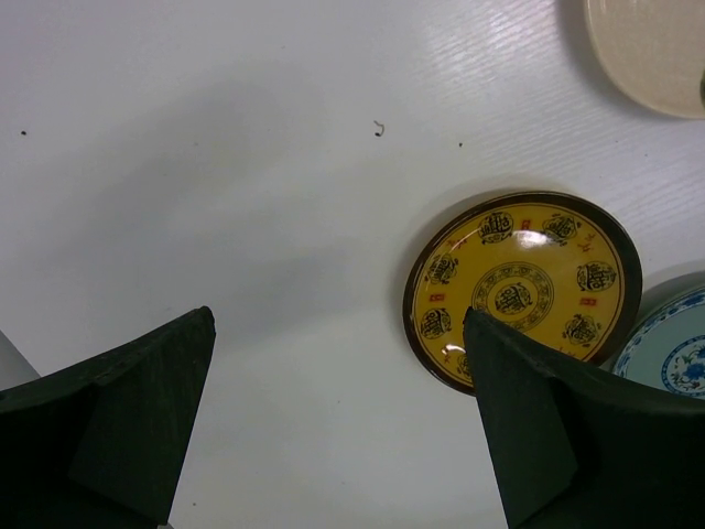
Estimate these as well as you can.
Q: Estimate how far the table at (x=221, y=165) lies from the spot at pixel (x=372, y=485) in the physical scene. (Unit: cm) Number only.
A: 28.5
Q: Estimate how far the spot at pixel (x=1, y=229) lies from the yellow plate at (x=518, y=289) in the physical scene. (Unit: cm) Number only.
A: 34.7
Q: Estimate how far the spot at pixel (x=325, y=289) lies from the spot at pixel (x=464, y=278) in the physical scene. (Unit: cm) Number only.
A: 9.3
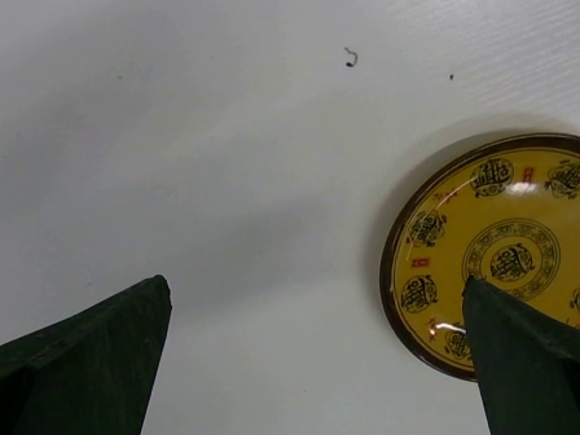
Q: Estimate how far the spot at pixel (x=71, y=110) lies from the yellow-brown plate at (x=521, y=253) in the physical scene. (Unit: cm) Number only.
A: 24.4
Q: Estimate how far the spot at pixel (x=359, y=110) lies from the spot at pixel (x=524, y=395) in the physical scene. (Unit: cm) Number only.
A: 17.4
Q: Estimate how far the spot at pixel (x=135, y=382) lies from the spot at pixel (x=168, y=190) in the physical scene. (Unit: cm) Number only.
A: 15.5
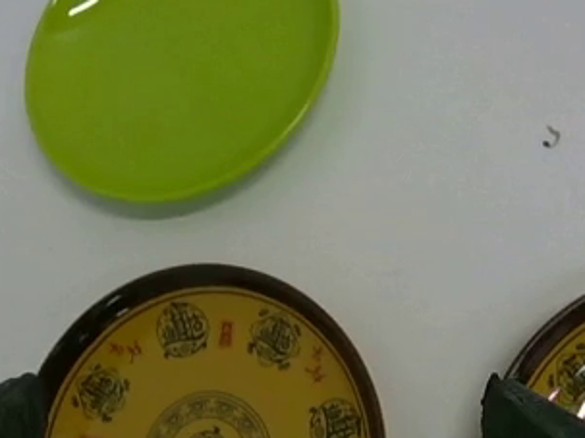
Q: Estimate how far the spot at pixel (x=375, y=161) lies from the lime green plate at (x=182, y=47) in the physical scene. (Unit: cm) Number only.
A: 11.1
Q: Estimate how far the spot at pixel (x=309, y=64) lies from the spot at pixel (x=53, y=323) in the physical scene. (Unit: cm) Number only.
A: 15.9
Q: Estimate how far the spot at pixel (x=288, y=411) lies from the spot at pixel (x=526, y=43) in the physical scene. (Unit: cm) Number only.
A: 17.8
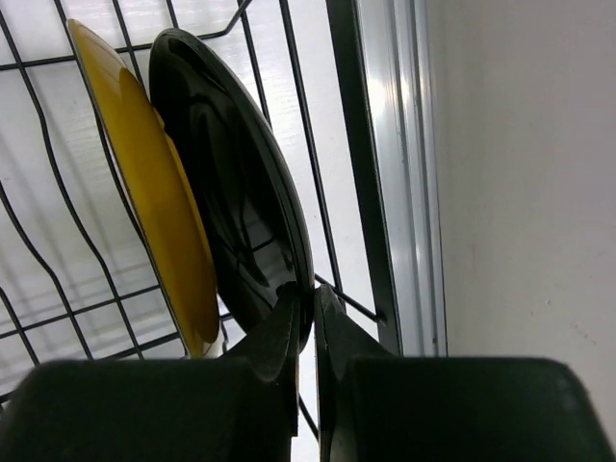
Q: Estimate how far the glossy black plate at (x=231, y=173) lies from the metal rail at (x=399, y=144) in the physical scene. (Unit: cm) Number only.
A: 20.1
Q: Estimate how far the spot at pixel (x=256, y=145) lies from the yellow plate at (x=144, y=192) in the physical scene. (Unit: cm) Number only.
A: 3.7
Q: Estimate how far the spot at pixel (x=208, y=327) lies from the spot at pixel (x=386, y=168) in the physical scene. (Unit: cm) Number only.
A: 22.6
